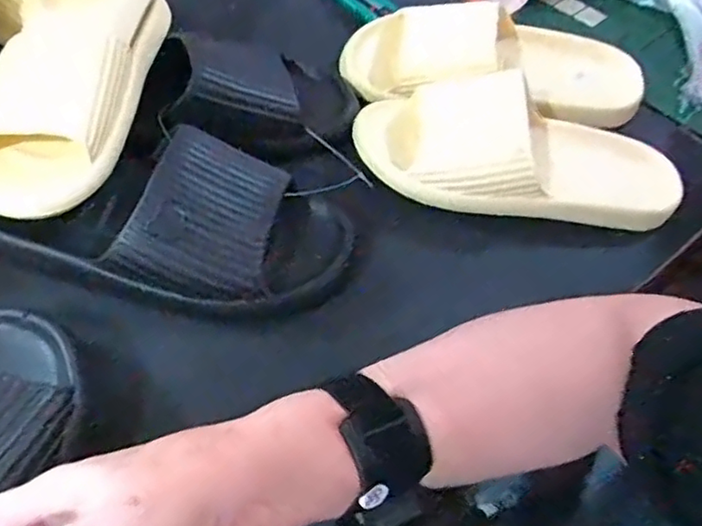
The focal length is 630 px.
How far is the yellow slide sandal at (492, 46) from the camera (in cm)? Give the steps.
Edge pixels: (343, 47), (645, 81)
Physical size ≈ 25.9 cm
Apparent size = √((645 - 343)² + (81 - 47)²) = 304 px
Depth = focal length · physical size / apparent size = 630 · 25.9 / 304 = 53.7 cm
